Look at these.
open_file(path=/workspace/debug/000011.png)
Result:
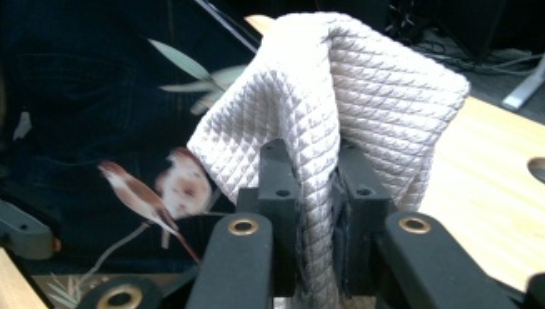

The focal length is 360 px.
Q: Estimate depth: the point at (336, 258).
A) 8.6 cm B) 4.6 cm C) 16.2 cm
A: A) 8.6 cm
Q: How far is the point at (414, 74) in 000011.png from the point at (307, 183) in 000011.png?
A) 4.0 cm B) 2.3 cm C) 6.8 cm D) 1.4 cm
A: A) 4.0 cm
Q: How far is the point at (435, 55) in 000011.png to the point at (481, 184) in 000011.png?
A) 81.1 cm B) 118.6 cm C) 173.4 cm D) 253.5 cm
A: C) 173.4 cm
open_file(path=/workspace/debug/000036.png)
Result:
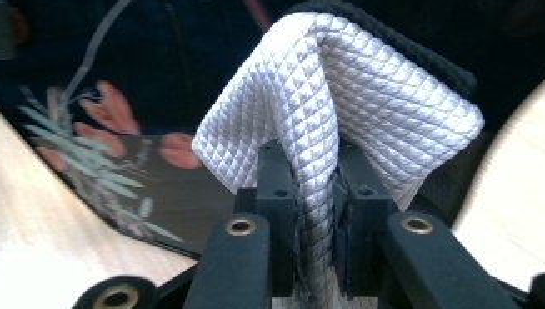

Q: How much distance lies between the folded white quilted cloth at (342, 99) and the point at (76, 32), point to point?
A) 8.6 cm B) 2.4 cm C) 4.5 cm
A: A) 8.6 cm
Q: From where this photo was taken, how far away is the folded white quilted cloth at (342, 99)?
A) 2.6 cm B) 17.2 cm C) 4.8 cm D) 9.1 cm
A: D) 9.1 cm
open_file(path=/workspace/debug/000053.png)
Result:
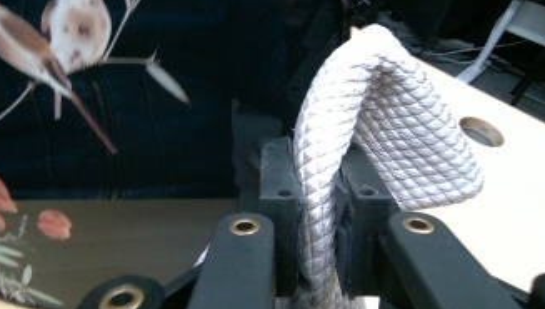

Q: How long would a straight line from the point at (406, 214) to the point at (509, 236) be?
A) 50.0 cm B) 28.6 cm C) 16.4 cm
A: B) 28.6 cm
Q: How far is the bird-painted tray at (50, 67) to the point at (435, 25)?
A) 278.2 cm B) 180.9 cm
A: B) 180.9 cm
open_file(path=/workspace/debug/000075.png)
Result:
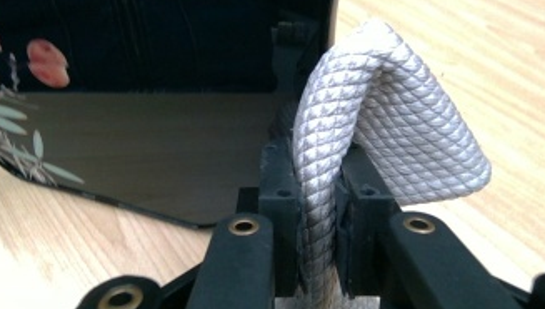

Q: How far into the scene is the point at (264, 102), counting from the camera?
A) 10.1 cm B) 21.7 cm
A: A) 10.1 cm
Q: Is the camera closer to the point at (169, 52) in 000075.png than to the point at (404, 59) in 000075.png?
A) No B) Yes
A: A) No
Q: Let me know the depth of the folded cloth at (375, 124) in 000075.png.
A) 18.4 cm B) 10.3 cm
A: B) 10.3 cm
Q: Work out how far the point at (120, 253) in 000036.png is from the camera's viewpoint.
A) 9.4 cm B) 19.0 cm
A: B) 19.0 cm
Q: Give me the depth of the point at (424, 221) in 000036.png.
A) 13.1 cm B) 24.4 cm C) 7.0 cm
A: C) 7.0 cm
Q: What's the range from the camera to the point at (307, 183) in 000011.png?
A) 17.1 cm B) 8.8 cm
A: B) 8.8 cm
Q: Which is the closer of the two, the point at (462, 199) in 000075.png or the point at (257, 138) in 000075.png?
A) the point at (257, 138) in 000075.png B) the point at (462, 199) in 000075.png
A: A) the point at (257, 138) in 000075.png
